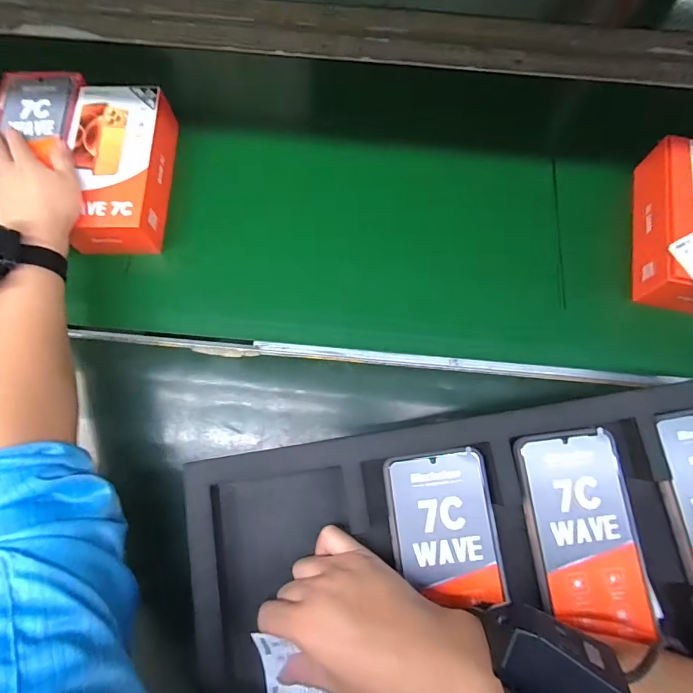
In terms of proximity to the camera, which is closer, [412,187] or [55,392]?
[55,392]

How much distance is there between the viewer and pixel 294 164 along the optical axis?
730 mm

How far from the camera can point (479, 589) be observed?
310 mm

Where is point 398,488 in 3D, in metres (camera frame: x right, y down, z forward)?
(0.040, 0.110, 0.326)

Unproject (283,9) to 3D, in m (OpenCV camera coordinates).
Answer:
(-0.087, -0.463, 0.577)

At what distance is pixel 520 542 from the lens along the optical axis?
32.4 cm

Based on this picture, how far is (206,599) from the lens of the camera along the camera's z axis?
0.303m

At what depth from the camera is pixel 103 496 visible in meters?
0.315

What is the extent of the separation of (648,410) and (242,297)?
61.0cm

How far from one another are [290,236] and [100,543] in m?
0.569

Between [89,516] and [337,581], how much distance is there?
7.21 inches

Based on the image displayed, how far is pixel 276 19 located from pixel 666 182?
539mm

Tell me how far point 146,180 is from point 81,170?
67mm

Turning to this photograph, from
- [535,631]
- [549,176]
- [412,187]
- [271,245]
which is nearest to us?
[535,631]

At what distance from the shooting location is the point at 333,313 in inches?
29.99

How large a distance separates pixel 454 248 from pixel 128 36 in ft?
1.800

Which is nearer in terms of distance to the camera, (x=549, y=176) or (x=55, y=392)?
(x=55, y=392)

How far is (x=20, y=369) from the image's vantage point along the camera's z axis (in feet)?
1.097

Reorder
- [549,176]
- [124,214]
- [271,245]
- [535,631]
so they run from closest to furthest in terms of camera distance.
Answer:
[535,631]
[124,214]
[549,176]
[271,245]

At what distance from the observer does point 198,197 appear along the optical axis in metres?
0.723

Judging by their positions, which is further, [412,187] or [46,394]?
[412,187]

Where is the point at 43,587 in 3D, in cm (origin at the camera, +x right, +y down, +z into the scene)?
(-17.6, 14.0, 24.4)

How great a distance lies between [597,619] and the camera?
304mm
